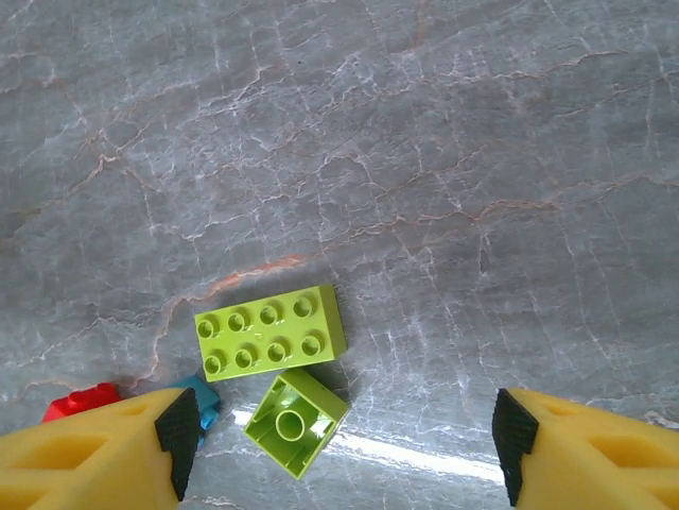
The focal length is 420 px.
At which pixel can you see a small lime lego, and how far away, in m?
(297, 422), 0.179 m

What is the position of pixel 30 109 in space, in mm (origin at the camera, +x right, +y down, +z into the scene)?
(-193, -87, 253)

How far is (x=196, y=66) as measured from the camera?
218 millimetres

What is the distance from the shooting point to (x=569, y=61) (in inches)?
6.53

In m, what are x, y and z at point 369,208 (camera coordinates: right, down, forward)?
(0.012, -0.019, 0.188)

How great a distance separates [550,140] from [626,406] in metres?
0.107

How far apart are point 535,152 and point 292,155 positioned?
0.355 ft

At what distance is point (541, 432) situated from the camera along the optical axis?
0.072 m

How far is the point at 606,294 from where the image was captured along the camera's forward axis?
160 mm

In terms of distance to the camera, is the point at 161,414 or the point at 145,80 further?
the point at 145,80

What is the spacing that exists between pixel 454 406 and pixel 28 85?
1.001 feet

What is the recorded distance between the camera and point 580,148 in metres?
0.164

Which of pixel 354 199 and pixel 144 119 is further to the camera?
pixel 144 119

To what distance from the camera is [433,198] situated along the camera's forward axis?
18.0 cm

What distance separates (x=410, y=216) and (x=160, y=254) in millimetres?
134

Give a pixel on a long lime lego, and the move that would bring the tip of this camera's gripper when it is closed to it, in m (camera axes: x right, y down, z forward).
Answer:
(271, 332), offset (-0.032, 0.000, 0.087)

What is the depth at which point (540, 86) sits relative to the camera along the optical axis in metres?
0.169

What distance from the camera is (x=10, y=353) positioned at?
25.2 centimetres

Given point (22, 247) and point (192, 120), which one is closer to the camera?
point (192, 120)
